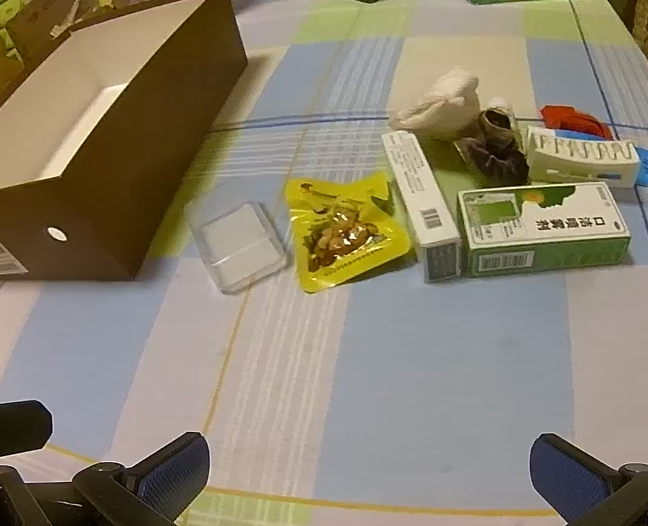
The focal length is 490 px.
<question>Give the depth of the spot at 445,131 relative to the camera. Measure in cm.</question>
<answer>Close to 35.9 cm.</answer>
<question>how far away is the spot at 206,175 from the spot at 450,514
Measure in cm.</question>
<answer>Looks like 34.4 cm.</answer>
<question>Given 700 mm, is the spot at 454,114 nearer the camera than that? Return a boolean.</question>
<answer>True</answer>
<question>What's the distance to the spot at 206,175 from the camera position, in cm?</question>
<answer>44.0 cm.</answer>
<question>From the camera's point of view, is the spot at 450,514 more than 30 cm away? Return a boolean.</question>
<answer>False</answer>
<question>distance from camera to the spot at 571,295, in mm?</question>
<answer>Depth: 291 mm.</answer>
